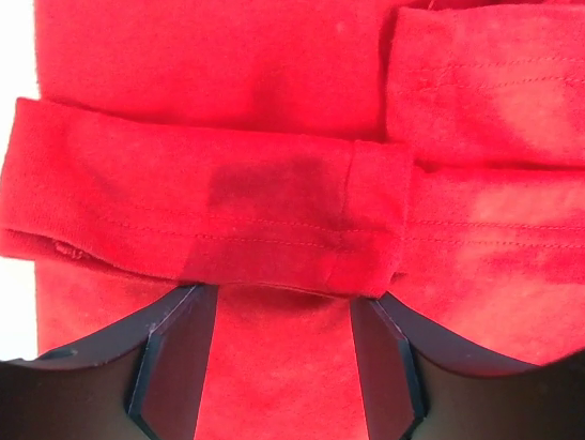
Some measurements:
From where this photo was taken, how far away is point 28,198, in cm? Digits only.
11.0
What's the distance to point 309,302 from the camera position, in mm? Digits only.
134
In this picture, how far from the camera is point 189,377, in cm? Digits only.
11.1
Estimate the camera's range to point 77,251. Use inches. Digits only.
4.7
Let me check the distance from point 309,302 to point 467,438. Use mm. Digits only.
79
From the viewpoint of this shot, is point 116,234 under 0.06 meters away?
no
